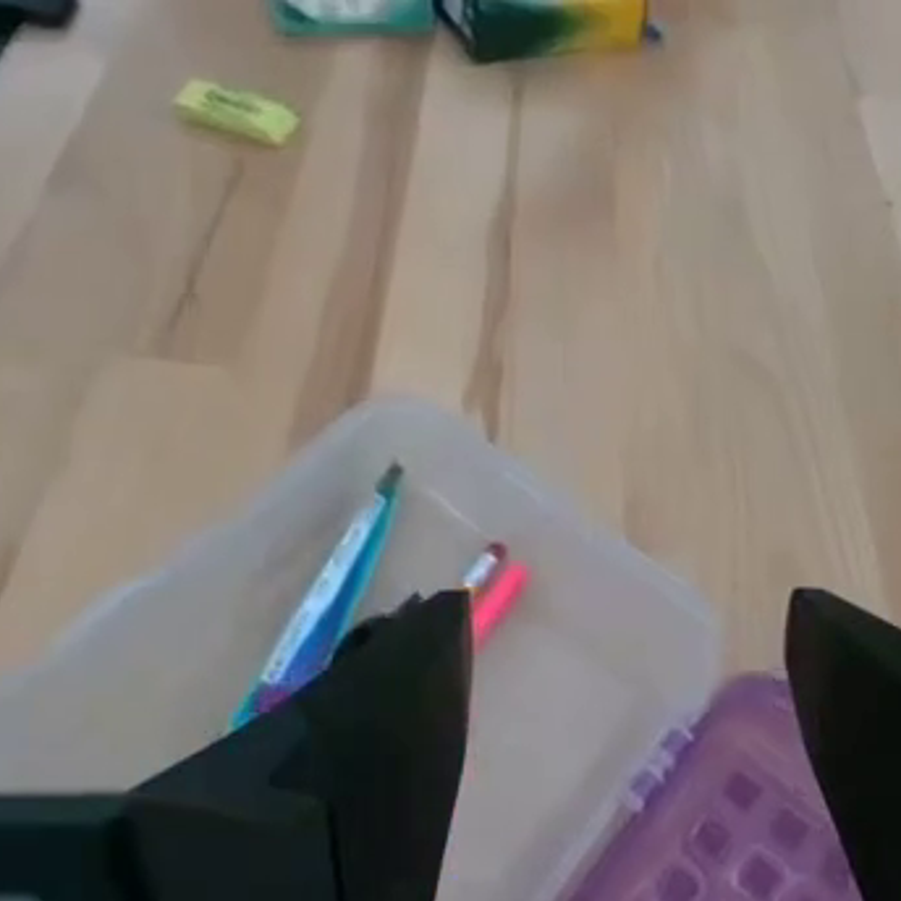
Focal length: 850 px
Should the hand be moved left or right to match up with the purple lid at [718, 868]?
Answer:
My answer: right.
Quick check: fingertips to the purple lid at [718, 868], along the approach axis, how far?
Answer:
81mm ahead.
